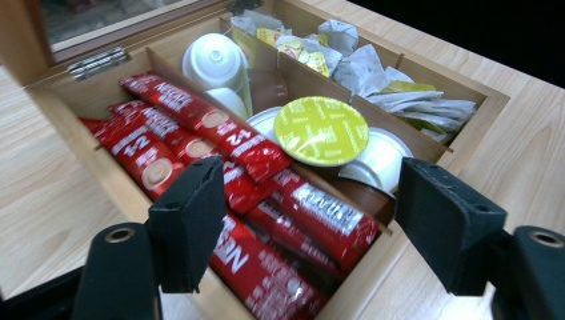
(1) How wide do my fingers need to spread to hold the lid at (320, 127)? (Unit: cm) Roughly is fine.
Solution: 5 cm
